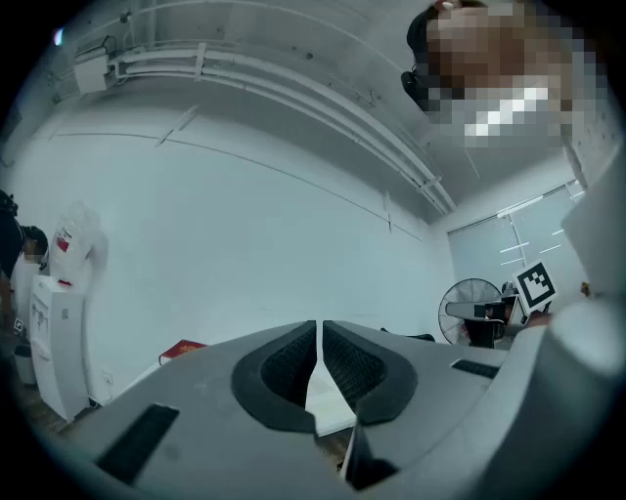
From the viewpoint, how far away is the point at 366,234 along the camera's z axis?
1.464m

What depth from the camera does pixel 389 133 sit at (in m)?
1.223

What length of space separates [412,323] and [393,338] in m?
1.976

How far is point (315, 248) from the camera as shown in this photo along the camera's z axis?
3.738ft

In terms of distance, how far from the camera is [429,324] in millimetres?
1666

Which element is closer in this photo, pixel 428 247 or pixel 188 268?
pixel 188 268

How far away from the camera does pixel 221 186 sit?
0.924 m

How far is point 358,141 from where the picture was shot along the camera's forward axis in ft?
4.427

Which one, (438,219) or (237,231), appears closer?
(237,231)

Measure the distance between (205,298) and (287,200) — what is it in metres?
0.897

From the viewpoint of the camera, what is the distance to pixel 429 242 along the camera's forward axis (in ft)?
7.518

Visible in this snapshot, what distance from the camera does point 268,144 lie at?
4.049ft

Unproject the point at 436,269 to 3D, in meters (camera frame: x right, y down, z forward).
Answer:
(2.165, 0.352, 2.180)

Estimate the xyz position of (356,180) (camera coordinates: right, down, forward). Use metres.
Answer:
(0.517, -0.862, 1.700)

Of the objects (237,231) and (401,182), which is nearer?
(237,231)

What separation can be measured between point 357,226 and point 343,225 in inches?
7.09

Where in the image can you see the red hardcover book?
(183, 349)

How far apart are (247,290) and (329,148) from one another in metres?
1.821
